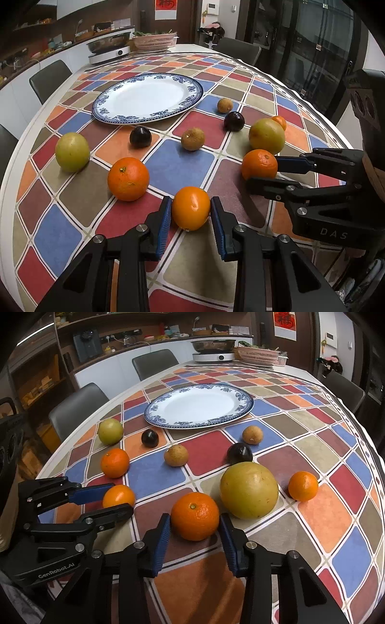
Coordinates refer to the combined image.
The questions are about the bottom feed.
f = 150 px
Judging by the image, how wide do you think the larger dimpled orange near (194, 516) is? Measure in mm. 38 mm.
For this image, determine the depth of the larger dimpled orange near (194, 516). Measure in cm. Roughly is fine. 10 cm.
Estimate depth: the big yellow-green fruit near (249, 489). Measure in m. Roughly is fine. 0.10 m.
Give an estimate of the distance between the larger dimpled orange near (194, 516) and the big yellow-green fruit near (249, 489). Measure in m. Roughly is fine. 0.04 m.
